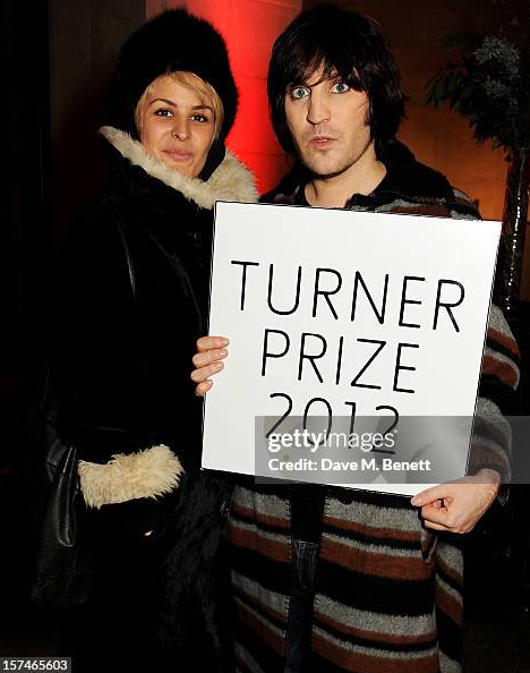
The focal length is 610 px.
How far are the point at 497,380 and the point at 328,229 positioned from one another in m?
0.41

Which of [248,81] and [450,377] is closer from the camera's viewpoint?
[450,377]

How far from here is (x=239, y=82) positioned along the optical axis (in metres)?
2.88

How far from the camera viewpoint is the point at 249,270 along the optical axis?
97 centimetres

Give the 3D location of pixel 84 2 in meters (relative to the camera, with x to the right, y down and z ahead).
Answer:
(-0.93, -1.71, 3.13)

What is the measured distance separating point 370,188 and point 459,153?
3.06 m

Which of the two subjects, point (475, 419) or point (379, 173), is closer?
point (475, 419)

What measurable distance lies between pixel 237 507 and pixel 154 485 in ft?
0.68

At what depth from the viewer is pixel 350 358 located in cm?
95

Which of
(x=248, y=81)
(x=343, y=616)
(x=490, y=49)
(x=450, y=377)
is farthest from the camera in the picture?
(x=248, y=81)

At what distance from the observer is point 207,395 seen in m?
1.03

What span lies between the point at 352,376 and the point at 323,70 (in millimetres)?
630

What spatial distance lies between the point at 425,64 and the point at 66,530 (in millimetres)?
3533

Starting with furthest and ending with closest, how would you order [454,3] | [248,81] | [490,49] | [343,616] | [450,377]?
[454,3], [248,81], [490,49], [343,616], [450,377]

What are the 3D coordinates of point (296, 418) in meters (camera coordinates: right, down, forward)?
(0.05, 0.13, 0.99)

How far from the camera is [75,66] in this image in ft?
10.8

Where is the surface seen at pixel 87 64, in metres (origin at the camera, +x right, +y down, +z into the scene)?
(-0.92, -1.42, 3.19)

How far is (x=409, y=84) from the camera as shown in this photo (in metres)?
3.71

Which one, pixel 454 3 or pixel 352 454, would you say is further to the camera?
pixel 454 3

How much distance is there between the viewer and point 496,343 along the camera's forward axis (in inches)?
42.6

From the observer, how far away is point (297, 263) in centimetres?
95

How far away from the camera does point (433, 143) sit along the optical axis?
386 centimetres

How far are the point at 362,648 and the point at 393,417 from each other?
442 mm
